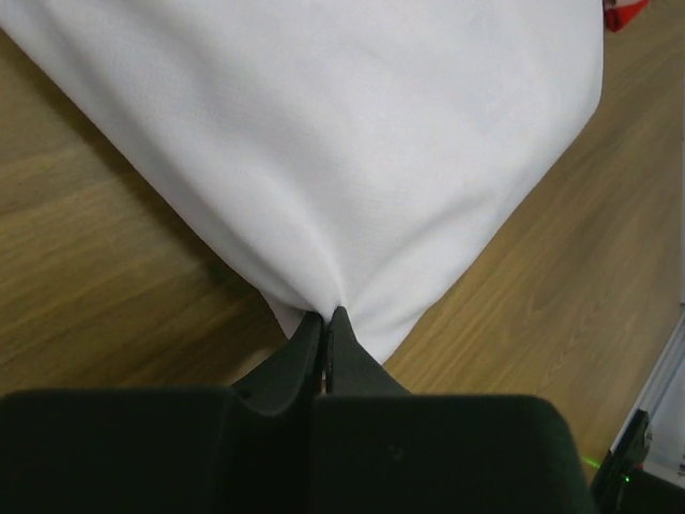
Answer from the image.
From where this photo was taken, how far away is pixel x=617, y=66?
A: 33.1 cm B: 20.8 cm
A
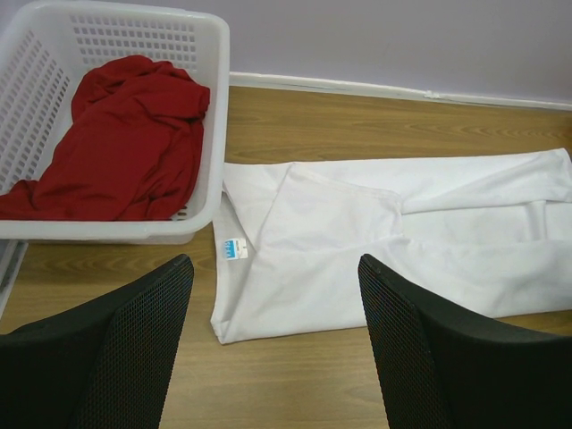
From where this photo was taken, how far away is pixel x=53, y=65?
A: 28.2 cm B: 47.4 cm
B
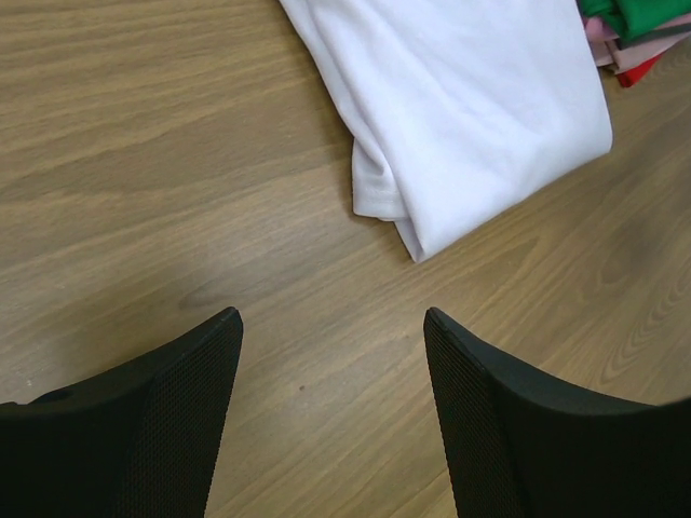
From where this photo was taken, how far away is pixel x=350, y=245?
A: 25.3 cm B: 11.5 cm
A
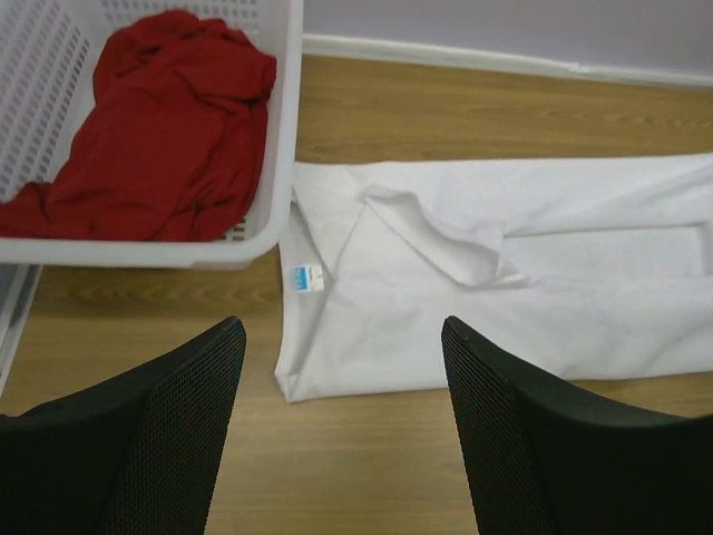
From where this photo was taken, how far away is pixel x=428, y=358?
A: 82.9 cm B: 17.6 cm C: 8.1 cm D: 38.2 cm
D
